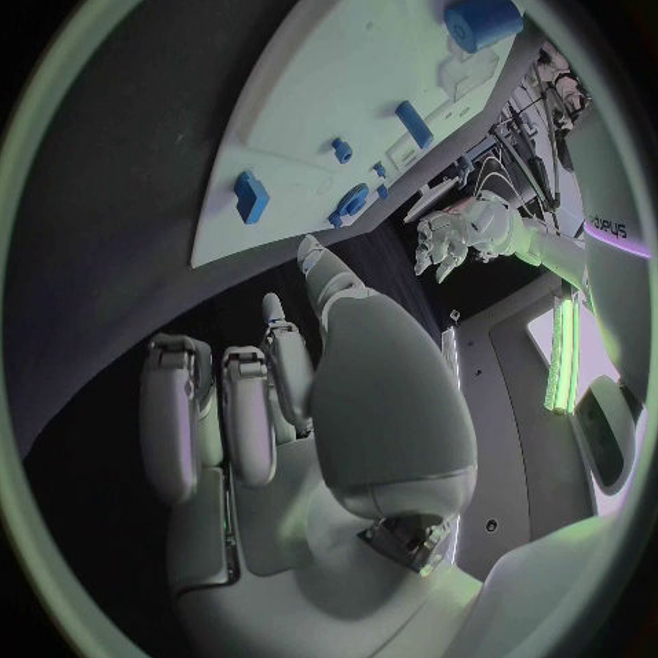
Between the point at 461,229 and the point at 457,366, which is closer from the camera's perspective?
the point at 461,229

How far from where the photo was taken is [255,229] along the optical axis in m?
0.182

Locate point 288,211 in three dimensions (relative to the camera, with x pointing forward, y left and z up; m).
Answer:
(0.200, 0.048, 0.112)

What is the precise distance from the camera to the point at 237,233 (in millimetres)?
162

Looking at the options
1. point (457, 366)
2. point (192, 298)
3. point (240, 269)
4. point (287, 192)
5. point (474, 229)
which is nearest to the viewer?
point (287, 192)

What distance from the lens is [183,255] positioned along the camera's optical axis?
127 millimetres

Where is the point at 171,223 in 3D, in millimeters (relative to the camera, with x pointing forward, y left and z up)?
(91, 108, 58)

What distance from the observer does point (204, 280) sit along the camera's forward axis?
18.8 cm

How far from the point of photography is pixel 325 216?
29.3 centimetres

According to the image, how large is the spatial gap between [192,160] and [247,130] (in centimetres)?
3.5

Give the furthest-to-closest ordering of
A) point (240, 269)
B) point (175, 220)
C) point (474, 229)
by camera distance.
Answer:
point (474, 229), point (240, 269), point (175, 220)

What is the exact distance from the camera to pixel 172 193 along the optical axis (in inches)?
2.97

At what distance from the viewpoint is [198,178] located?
8.3 cm

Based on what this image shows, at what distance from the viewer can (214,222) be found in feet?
0.404

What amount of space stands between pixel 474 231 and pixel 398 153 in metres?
0.212

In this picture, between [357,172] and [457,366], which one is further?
[457,366]

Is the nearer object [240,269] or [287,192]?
[287,192]

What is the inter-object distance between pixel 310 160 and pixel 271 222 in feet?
0.268

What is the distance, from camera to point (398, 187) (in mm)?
422

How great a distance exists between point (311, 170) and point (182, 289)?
171mm

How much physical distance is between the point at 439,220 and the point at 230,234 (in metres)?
0.382

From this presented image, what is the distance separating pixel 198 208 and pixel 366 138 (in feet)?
0.547

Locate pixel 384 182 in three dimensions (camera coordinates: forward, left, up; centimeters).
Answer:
(31.7, -11.3, 23.4)
